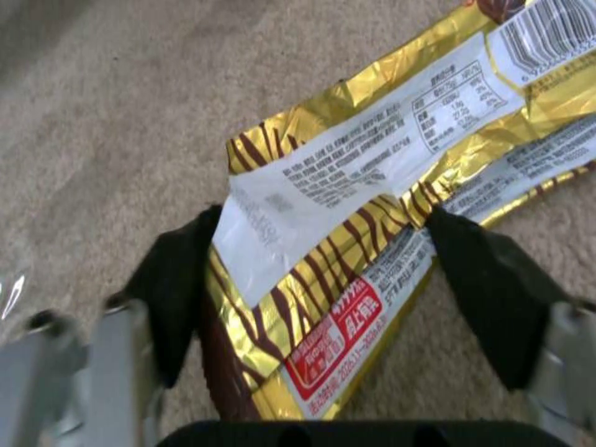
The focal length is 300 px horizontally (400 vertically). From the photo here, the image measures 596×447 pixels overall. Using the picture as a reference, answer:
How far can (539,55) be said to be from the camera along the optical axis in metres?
0.112

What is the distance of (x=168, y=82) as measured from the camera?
0.578 ft

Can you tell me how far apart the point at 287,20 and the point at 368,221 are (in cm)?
12.0

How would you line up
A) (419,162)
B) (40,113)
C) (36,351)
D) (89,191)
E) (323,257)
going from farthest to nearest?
1. (40,113)
2. (89,191)
3. (419,162)
4. (323,257)
5. (36,351)

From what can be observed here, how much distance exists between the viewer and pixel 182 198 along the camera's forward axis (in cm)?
14.0

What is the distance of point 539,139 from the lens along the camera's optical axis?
10.5 cm

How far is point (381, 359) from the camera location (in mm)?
98

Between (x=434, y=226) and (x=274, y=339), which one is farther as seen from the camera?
(x=434, y=226)

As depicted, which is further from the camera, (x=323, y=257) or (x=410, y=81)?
(x=410, y=81)

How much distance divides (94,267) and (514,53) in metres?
0.188

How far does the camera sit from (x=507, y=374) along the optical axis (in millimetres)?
81

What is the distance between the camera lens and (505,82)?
4.37 inches

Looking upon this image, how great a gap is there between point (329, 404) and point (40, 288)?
14.3 cm

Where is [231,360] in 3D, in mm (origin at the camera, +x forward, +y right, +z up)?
(80, -18, -27)

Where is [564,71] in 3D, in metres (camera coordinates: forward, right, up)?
(0.109, 0.096, 0.042)

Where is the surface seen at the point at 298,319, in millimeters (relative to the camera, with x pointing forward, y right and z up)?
(81, 0, -19)

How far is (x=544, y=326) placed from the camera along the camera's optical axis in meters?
0.073

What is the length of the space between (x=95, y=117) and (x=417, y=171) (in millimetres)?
183

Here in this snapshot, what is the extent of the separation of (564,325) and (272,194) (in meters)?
0.080

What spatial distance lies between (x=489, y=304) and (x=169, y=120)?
0.159 meters

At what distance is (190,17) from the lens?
0.645ft

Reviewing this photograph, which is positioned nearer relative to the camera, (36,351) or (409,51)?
(36,351)

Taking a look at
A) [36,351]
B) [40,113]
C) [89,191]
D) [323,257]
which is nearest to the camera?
[36,351]
